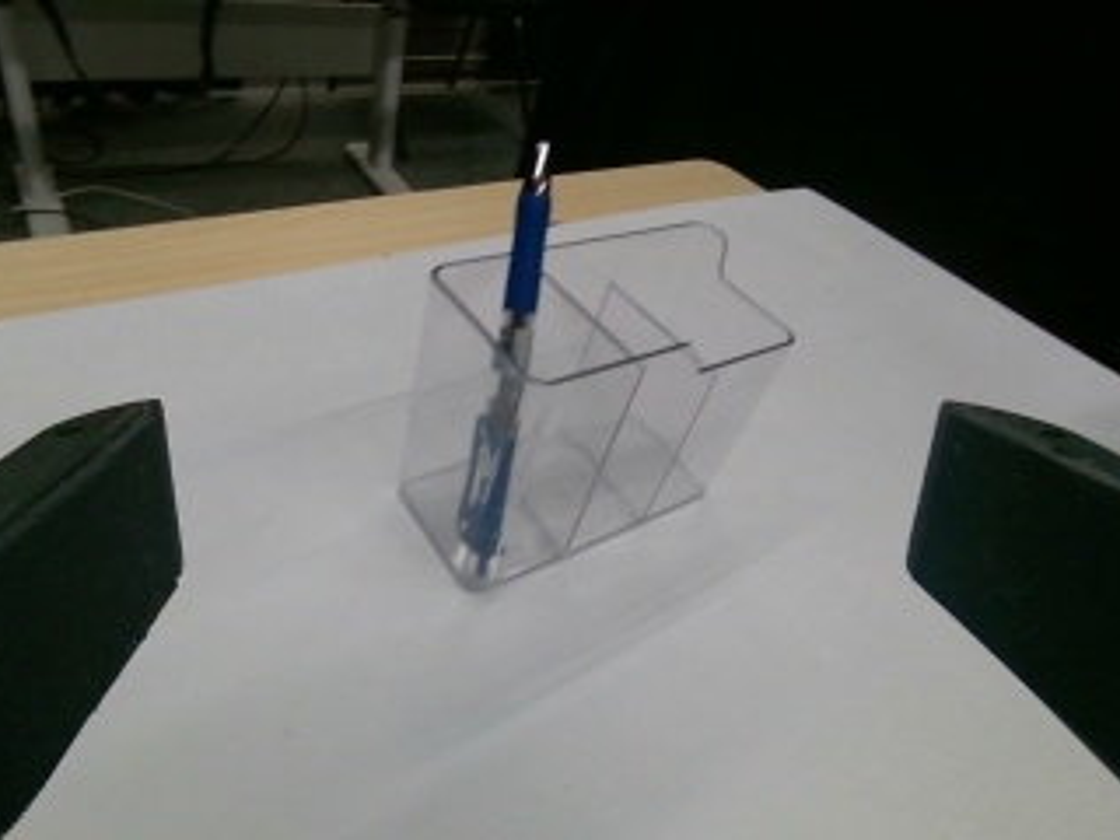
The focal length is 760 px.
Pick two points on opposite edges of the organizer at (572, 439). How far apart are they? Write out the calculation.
Real size ≈ 14.5 cm
Edges: (403, 453), (755, 305)
Size in the image = sqrt((755 - 403)^2 + (453 - 305)^2) = 382 px
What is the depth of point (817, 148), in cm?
110.6
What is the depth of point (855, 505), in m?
0.344
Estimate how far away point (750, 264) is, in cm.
49.8
